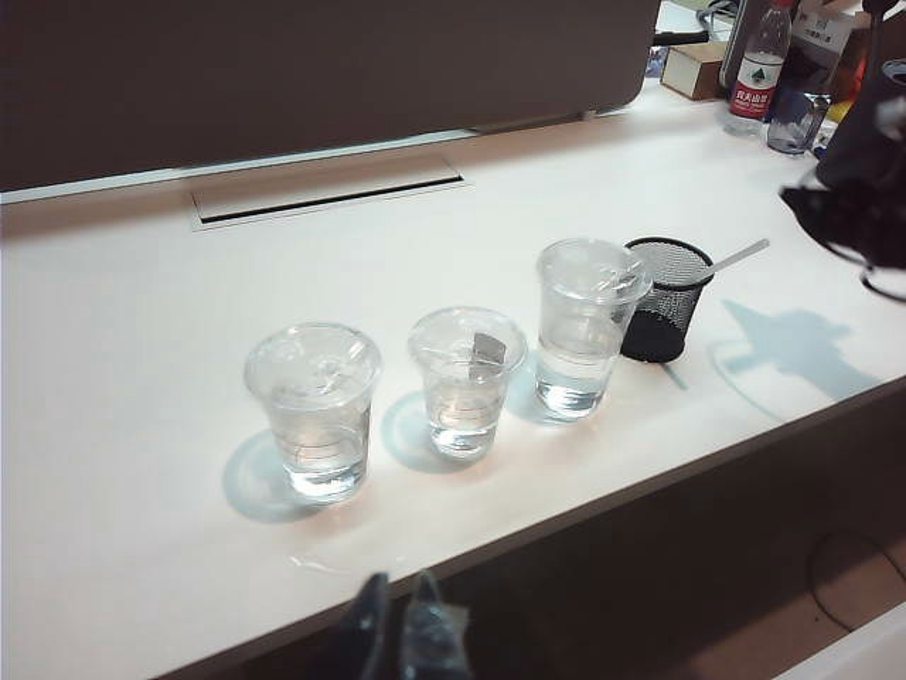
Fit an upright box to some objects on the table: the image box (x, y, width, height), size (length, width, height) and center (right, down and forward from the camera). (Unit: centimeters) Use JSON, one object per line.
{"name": "clear drinking glass", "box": [245, 323, 137, 180], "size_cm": [8.8, 7.9, 12.7], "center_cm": [-10.1, 6.6, 50.0]}
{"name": "clear drinking glass", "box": [408, 307, 119, 153], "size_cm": [8.8, 7.4, 11.2], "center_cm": [0.9, 4.4, 54.4]}

